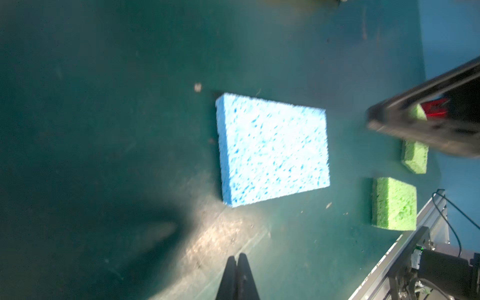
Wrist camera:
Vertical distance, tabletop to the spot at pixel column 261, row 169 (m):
0.020
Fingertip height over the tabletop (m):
0.039
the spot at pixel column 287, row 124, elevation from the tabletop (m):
0.021
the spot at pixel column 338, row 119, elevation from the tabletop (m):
0.000
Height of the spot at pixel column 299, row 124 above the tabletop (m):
0.021
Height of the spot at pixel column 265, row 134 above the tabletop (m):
0.020
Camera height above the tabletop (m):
0.123
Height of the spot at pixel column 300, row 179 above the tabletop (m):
0.021
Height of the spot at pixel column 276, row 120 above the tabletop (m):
0.021
